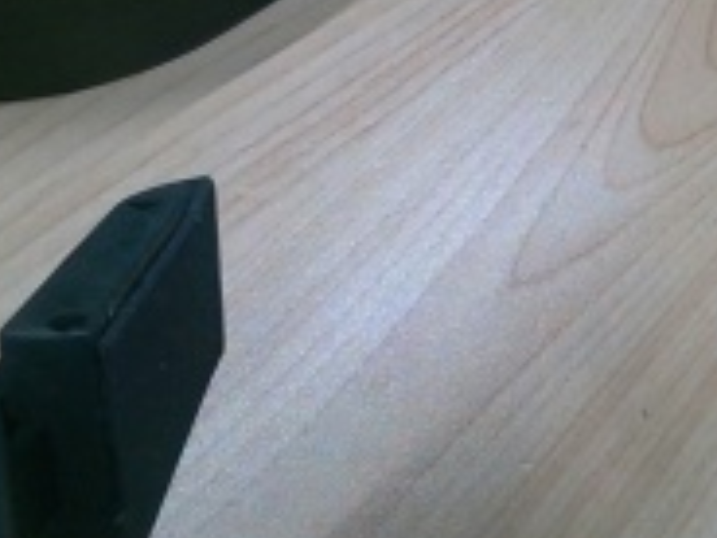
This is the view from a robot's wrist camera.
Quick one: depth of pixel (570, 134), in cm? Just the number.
17.4
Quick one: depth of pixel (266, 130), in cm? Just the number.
17.7
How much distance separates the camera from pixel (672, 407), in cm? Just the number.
14.0
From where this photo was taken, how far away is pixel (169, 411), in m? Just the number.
0.085
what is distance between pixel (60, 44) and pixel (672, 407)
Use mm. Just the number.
138
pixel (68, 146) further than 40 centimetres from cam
no
